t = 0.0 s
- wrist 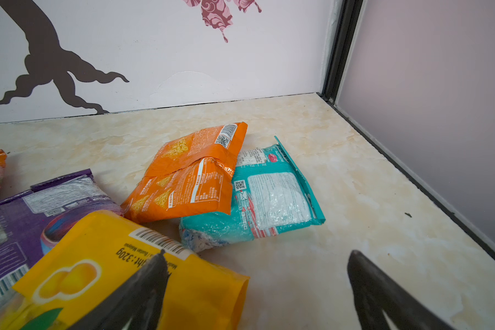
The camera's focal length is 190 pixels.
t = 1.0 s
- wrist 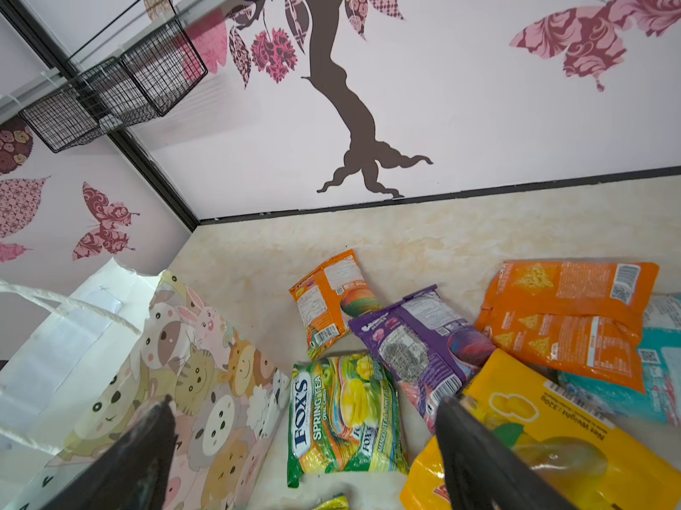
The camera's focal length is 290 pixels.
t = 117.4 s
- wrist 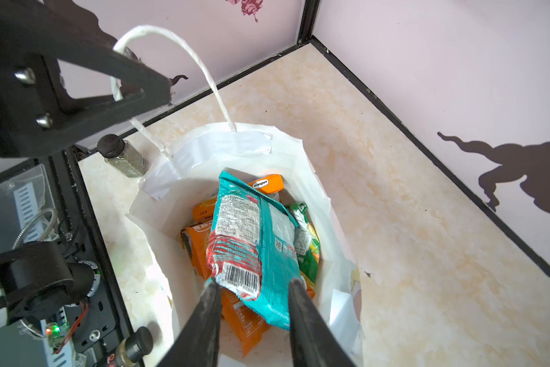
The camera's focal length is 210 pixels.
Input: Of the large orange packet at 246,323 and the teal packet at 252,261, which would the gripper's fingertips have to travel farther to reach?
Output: The large orange packet.
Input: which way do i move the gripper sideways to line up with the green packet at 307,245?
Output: Right.
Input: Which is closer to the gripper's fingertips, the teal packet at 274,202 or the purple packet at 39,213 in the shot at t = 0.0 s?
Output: The teal packet.
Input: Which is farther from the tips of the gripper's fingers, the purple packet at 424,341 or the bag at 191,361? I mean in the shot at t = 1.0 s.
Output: The purple packet.
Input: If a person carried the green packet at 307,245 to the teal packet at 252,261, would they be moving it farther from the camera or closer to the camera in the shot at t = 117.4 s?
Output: Closer.
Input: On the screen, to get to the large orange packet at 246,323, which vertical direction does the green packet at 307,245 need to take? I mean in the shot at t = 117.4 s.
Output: Down.
